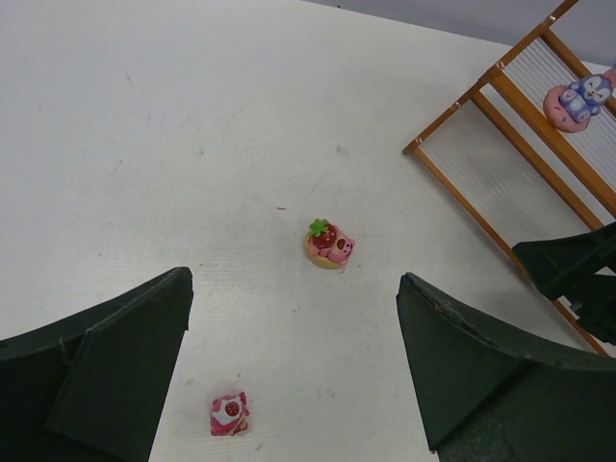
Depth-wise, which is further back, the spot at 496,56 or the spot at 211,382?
The spot at 496,56.

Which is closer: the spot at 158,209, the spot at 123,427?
The spot at 123,427.

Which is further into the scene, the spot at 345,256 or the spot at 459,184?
The spot at 459,184.

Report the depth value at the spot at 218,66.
52.5 centimetres.

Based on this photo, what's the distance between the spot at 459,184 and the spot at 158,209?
43.4 centimetres.

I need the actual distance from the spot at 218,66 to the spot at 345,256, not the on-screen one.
31.7 centimetres.

